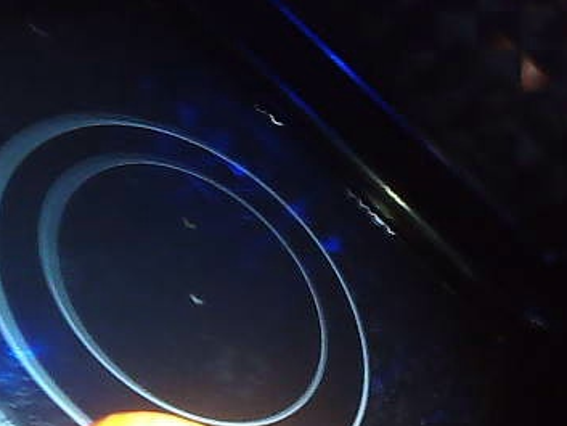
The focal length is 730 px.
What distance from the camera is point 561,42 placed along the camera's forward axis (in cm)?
34.0

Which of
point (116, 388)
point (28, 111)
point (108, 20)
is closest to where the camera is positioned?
point (116, 388)

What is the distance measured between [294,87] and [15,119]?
16.6cm

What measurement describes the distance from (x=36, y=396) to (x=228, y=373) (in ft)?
0.226

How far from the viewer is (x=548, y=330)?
1.209 ft

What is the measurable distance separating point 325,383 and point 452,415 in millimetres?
66

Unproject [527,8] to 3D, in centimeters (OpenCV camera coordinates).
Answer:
(10.5, -8.8, 34.1)

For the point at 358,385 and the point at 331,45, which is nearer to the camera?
the point at 358,385

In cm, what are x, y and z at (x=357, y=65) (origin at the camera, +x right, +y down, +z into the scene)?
(3.6, -7.4, 38.2)

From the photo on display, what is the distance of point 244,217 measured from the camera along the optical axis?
0.992 feet

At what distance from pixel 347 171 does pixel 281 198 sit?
57 mm

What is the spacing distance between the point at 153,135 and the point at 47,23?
65mm

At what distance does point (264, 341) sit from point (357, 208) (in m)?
0.121

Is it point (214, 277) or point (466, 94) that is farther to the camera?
point (466, 94)

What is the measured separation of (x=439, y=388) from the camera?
1.004 ft

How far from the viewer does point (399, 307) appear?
0.327 metres

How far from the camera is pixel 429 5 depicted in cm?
35.8

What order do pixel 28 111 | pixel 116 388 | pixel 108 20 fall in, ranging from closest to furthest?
pixel 116 388, pixel 28 111, pixel 108 20

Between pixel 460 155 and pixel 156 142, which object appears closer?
pixel 156 142

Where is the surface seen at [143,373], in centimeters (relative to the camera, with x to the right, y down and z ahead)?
(-4.2, 4.9, 21.7)

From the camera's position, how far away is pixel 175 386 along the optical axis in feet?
0.726

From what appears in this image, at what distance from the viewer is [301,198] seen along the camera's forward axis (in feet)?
1.112

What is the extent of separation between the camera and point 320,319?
0.289 metres
